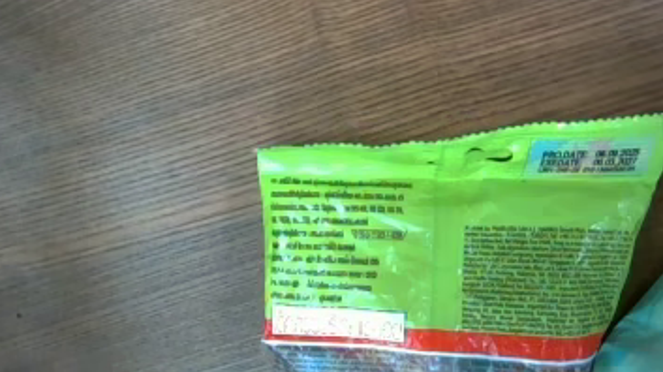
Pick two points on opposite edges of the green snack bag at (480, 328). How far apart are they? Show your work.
True size ≈ 12.3 cm
Edges: (265, 331), (605, 327)
Size in the image = √((605 − 265)² + (331 − 327)²) = 340 px
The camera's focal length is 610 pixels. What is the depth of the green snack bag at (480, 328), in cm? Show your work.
Distance = focal length × true size ÷ size in the image = 610 × 12.3 ÷ 340 = 22.1 cm
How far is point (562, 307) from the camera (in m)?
0.215
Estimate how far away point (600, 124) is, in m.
0.207
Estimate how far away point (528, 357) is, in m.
0.218
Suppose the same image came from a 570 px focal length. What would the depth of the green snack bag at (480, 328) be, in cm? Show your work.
Distance = focal length × true size ÷ size in the image = 570 × 12.3 ÷ 340 = 20.6 cm
